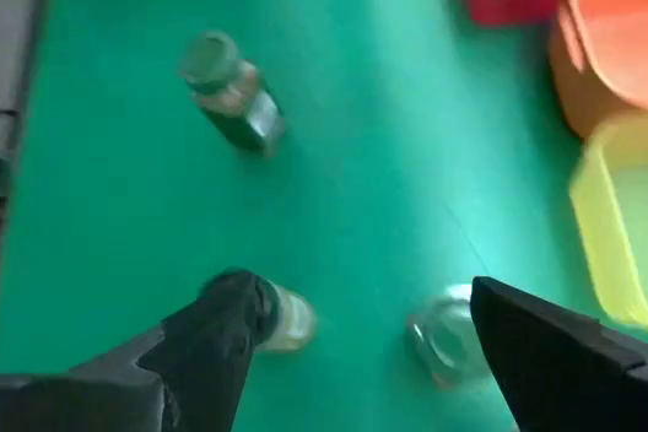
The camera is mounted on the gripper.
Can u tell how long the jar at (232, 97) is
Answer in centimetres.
10.5
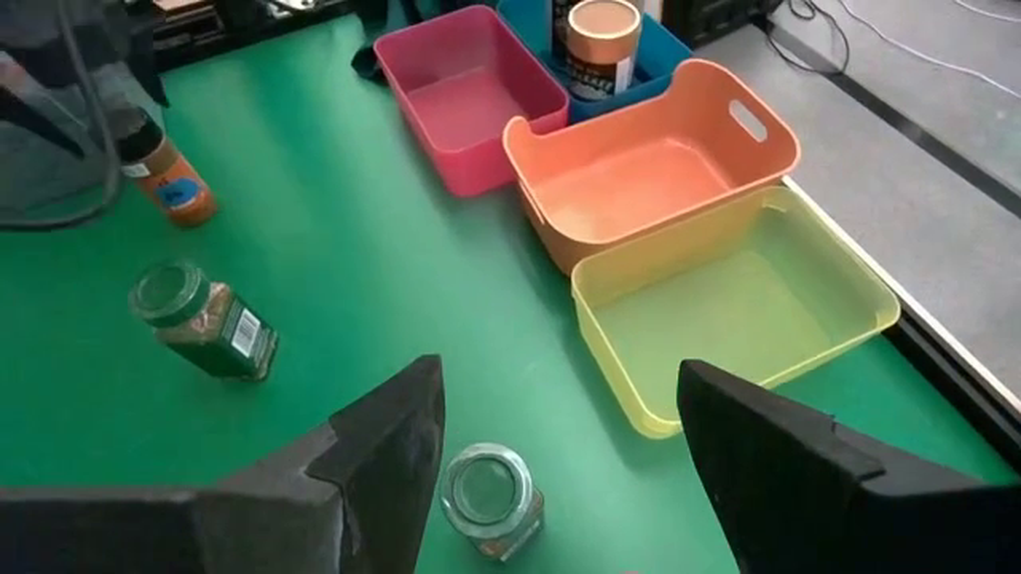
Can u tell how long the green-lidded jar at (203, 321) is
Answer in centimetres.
10.7
